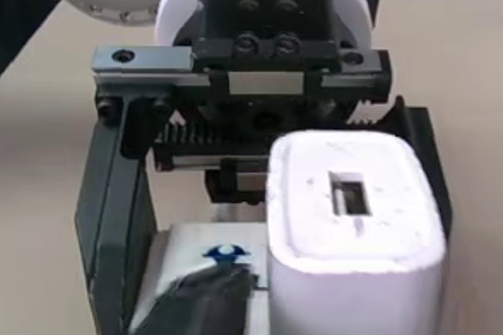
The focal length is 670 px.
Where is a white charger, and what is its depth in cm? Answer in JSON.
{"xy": [358, 245], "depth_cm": 9.1}
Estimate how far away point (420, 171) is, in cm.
10.7
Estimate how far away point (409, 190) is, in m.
0.10
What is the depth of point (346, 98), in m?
0.16
